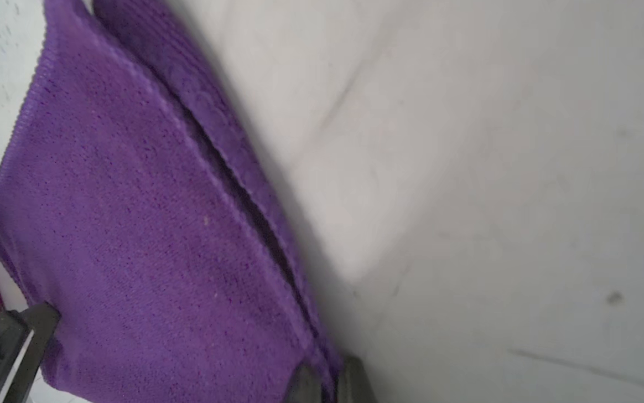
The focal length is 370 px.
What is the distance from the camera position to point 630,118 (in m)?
0.045

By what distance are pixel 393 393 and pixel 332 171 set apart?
0.054 m

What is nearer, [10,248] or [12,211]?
[12,211]

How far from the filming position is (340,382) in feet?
0.291

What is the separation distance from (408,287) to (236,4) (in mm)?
65

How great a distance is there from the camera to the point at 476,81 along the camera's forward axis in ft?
0.177

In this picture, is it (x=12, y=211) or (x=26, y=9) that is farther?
(x=12, y=211)

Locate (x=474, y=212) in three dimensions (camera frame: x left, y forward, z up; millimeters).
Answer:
(-26, 63, -2)

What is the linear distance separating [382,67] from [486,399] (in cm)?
6.5

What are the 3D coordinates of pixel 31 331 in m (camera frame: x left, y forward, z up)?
(0.167, 0.227, -0.069)

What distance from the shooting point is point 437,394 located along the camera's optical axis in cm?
8.5

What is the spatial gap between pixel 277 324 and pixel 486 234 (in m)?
0.059

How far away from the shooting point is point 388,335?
8.7 centimetres

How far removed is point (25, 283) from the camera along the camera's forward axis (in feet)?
0.813

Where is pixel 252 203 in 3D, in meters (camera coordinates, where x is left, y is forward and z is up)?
(0.017, 0.091, 0.000)

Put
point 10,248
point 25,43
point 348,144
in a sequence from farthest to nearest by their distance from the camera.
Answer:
point 10,248, point 25,43, point 348,144

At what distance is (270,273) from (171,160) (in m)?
0.039

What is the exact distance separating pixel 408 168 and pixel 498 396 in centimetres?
4.6

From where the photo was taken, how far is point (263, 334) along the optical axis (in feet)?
0.349

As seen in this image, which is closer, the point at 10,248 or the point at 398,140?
the point at 398,140

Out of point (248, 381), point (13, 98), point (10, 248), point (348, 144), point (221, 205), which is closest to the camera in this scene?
point (348, 144)

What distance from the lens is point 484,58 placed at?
5.2cm

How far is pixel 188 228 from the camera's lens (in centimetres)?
10.9
